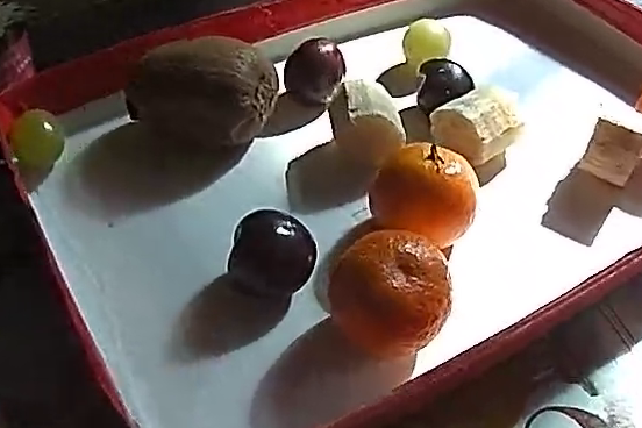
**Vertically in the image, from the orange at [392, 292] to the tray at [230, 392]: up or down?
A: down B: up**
A

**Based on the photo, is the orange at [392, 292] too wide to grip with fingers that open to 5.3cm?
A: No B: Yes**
A

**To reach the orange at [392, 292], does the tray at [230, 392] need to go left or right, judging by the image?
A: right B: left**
A

